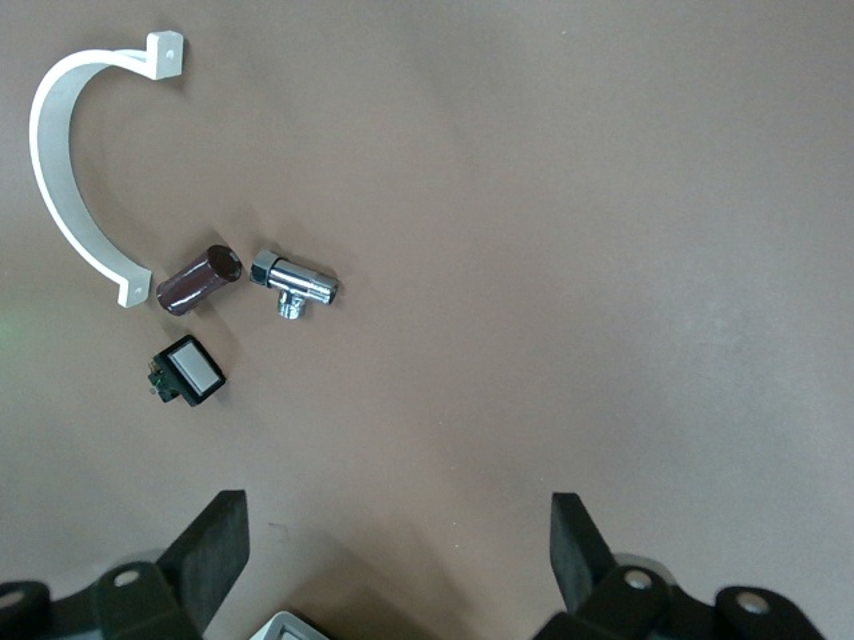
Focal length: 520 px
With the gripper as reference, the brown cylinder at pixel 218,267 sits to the left.
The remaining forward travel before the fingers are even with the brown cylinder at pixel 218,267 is 0.204 meters.
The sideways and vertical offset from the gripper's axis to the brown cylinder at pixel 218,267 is 0.139 meters left and 0.085 meters up.
